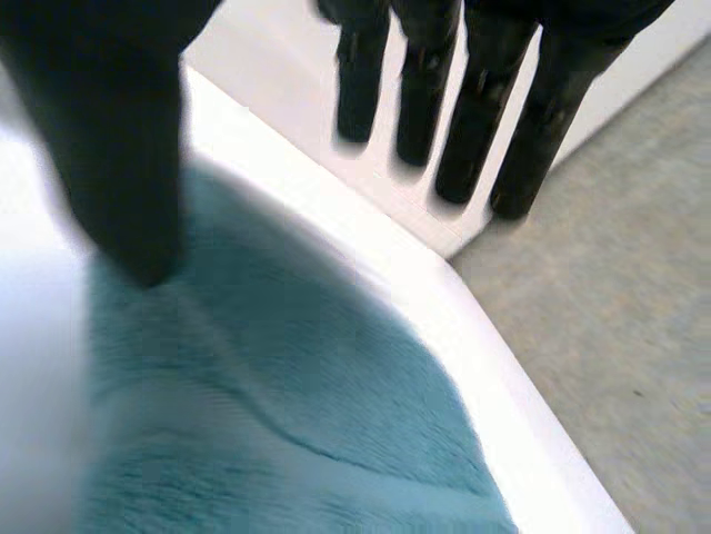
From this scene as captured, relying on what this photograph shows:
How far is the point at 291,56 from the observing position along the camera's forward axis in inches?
20.15

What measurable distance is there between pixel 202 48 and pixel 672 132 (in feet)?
2.15

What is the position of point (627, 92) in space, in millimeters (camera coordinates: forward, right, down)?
(682, 433, -268)

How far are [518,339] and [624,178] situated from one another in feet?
0.96

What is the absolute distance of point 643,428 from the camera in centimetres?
51.7

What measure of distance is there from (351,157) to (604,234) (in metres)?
0.39

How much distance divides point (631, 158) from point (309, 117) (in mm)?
494

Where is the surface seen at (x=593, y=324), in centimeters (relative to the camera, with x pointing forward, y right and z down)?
(60.4, 33.6, 8.5)

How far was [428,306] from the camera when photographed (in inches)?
21.19

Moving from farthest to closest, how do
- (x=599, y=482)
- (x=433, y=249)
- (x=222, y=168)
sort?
(x=433, y=249) → (x=599, y=482) → (x=222, y=168)

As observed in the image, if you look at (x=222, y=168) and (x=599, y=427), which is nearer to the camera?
(x=222, y=168)

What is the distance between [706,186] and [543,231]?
0.22 meters

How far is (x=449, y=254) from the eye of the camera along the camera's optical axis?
802mm

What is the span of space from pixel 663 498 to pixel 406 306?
355mm

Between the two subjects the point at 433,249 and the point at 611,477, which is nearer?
the point at 611,477

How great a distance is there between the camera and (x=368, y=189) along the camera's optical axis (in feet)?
2.16

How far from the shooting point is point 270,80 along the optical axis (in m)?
0.52

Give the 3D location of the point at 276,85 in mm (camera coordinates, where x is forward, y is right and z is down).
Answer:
(527, -91, -215)

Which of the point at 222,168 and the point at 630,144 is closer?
the point at 222,168

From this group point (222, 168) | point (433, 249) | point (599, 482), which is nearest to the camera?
point (222, 168)

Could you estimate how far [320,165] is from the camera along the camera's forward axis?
2.002 feet

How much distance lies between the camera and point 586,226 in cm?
67.0

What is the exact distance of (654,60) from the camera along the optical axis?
65.7 cm
